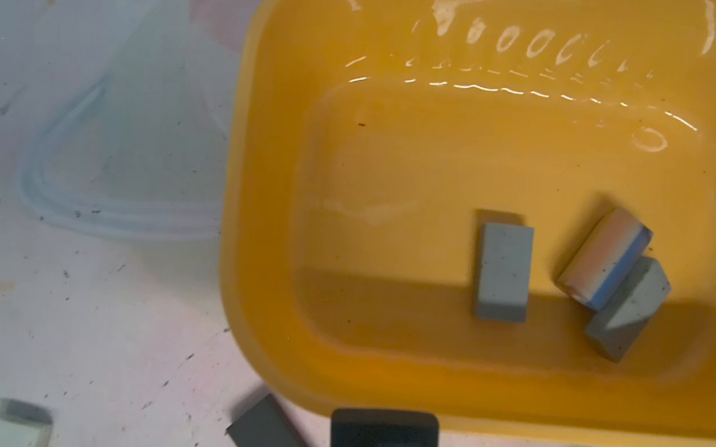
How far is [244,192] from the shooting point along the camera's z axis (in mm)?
147

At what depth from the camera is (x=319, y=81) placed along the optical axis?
0.647 feet

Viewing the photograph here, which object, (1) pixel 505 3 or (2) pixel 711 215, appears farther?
(2) pixel 711 215

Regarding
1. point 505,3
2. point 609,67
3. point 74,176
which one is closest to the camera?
point 505,3

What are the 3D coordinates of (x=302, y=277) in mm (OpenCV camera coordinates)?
(-27, 26, 190)

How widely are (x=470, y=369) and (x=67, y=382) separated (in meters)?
0.200

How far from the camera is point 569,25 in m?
0.171

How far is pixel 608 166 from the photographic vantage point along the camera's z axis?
0.198 meters

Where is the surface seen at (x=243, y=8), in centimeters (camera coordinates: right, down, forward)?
(-5.9, -10.4, 22.1)

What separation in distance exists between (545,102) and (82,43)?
24.2cm

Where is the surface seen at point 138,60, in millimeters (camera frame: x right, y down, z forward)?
(-113, -77, 218)

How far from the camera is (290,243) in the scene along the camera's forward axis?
0.191 meters

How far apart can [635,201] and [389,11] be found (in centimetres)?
15.0

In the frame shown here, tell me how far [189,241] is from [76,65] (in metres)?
0.105

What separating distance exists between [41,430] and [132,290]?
2.89 inches

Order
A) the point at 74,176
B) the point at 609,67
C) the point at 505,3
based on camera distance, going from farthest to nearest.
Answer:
the point at 74,176 → the point at 609,67 → the point at 505,3

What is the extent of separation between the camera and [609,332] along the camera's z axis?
0.556ft

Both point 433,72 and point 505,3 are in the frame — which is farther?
point 433,72

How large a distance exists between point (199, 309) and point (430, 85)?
6.22 inches

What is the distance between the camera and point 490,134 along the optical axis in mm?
201

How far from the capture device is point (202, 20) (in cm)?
22.1

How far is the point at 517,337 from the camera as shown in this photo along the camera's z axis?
0.602ft
